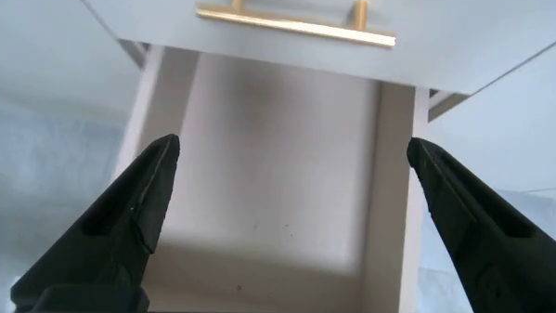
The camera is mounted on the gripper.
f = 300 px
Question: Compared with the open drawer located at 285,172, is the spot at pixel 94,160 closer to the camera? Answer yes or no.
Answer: No

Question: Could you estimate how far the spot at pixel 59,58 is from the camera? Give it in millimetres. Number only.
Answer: 417

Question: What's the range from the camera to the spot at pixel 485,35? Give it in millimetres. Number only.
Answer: 256

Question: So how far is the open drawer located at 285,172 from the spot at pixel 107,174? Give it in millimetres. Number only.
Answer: 644

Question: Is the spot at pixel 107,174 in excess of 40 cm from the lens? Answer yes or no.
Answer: Yes

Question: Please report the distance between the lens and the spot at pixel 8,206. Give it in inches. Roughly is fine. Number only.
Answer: 34

